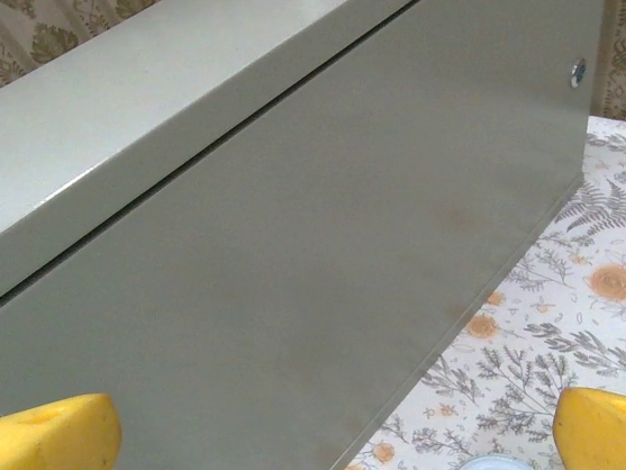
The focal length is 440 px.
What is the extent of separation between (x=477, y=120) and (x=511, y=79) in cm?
4.9

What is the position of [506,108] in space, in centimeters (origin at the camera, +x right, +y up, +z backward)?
(15.5, 10.1, -34.7)

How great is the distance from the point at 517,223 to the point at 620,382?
173 millimetres

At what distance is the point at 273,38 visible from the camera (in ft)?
0.68

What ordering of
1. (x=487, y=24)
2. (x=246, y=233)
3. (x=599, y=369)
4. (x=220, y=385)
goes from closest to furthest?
(x=246, y=233)
(x=220, y=385)
(x=487, y=24)
(x=599, y=369)

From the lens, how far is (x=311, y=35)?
206 mm

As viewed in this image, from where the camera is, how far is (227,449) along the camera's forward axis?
0.28 metres

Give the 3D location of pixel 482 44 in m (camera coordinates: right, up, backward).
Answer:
(0.115, 0.129, -0.295)

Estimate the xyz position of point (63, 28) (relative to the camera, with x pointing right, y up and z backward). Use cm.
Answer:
(-36.4, 30.1, -65.7)

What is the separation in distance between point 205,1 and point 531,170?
1.070 feet

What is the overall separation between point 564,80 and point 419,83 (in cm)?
21.9

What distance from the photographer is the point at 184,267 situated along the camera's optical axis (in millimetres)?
208

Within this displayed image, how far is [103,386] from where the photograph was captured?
0.20 metres

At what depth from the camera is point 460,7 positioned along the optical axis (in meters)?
0.27

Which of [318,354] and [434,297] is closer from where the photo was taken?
[318,354]

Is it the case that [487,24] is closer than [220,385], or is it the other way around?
[220,385]

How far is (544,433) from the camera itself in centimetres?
36.1

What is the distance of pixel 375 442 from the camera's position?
0.40m

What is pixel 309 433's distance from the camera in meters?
0.33

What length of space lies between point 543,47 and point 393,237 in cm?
20.6

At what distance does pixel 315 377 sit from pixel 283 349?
5.0 cm

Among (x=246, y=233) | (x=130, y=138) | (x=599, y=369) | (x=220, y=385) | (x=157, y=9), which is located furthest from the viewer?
(x=599, y=369)

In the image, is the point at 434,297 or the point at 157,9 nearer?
the point at 157,9
